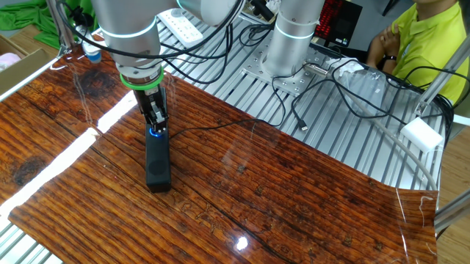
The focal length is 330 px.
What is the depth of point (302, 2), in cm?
92.3
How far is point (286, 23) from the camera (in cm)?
98.9
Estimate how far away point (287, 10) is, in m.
0.962
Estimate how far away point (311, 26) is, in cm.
98.9
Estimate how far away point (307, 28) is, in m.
0.992
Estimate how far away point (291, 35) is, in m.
1.009
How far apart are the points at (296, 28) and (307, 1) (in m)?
0.092
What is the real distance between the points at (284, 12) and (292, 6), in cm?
3.6
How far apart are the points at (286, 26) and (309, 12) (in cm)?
8.1
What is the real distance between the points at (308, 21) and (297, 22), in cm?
3.0
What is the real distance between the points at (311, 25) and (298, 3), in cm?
8.9
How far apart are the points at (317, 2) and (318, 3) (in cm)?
0.4
